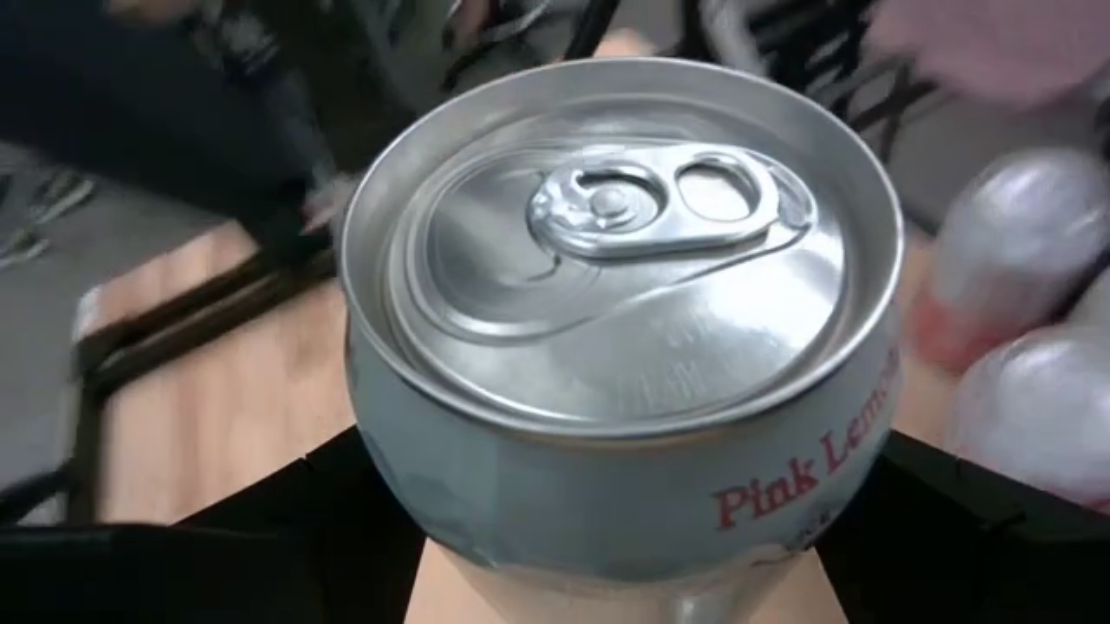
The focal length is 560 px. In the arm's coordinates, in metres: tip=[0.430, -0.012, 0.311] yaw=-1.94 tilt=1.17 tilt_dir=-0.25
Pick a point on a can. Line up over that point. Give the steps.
Can: pixel (621, 245)
Spot straight below the gripper: (612, 416)
Gap right in the image ≈ 0.012 m
Gap up in the image ≈ -0.015 m, ignoring height (the point only appears above the landing spot because of the viewpoint)
Image right, in the arm's axes = (cos(yaw), sin(yaw)) = (cos(-1.94), sin(-1.94)) = (-0.361, -0.933)
Image up, in the arm's axes = (-sin(yaw), cos(yaw)) = (0.933, -0.361)
Move = gap right * image right + gap up * image up = 0.012 * (-0.361, -0.933) + (-0.015) * (0.933, -0.361) = (-0.018, -0.006) m
Target = tip + move = (0.430, -0.012) + (-0.018, -0.006) = (0.412, -0.018) m
Length of the move = sqrt((-0.018)^2 + (-0.006)^2) = 0.019 m
Lined up already (within 0.02 m)? 0.019 < 0.02, so yes
